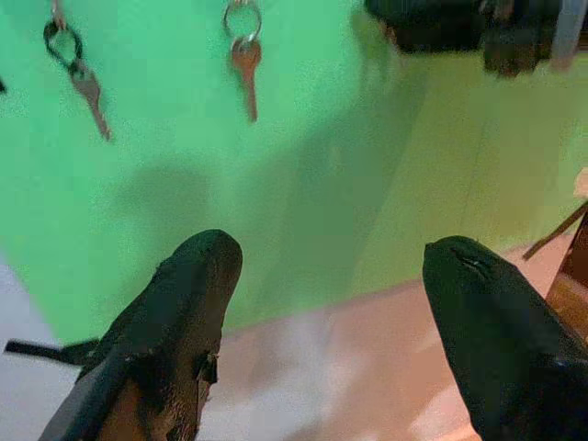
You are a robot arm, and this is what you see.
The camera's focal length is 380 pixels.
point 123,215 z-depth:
25 cm.
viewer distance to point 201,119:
24 cm.
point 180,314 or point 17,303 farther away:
Point 17,303.
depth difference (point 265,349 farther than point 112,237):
12 cm.
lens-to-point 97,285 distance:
27 cm.
